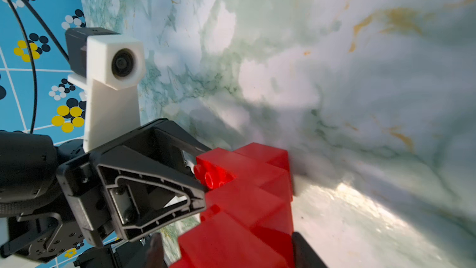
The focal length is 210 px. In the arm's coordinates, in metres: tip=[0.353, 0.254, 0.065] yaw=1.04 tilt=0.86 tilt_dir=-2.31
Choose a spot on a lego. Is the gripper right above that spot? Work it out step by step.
Lego: pixel (236, 253)
Spot straight below the gripper: (291, 193)
Error right in the picture ≈ 0.018 m (measured parallel to the ground, though from here the point appears left of the landing spot)
Error up in the picture ≈ 0.016 m (measured parallel to the ground, though from here the point appears below the landing spot)
Picture right, in the arm's axes = (cos(yaw), sin(yaw)) = (cos(1.04), sin(1.04)) = (0.506, 0.862)
Picture up, in the arm's axes = (-sin(yaw), cos(yaw)) = (-0.862, 0.506)
Move = error right * picture right + error up * picture up = 0.018 * (0.506, 0.862) + 0.016 * (-0.862, 0.506) = (-0.005, 0.024) m
Goal = tip + move = (0.353, 0.254) + (-0.005, 0.024) = (0.348, 0.278) m
Distance to move = sqrt((-0.005)^2 + 0.024^2) = 0.025 m
Lined up (within 0.02 m)? 0.025 >= 0.02, so no
